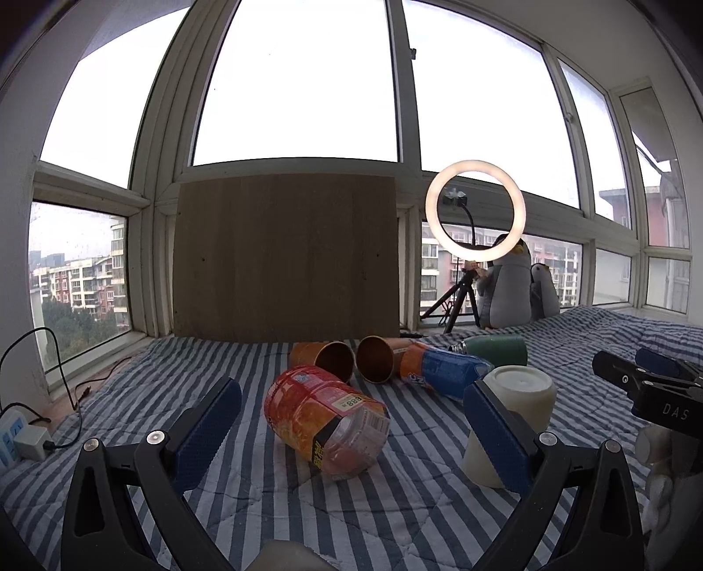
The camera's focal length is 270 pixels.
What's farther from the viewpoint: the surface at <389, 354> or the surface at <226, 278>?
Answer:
surface at <226, 278>
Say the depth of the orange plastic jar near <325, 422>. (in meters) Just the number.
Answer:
0.191
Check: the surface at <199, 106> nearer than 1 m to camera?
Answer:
yes
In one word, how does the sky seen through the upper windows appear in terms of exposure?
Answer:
Overexposed
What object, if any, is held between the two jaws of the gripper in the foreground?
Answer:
Nothing is held
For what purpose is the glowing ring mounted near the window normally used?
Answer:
Providing light for photography or video
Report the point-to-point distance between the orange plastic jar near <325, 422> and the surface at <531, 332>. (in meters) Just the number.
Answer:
0.662
